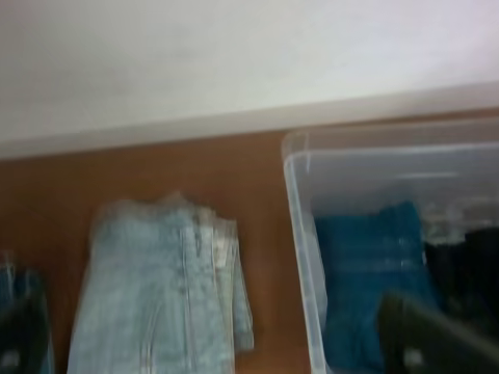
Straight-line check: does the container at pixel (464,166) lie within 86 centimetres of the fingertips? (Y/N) Y.
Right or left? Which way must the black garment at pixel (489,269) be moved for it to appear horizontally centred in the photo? Left.
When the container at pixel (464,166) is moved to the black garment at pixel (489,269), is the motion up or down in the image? Down.
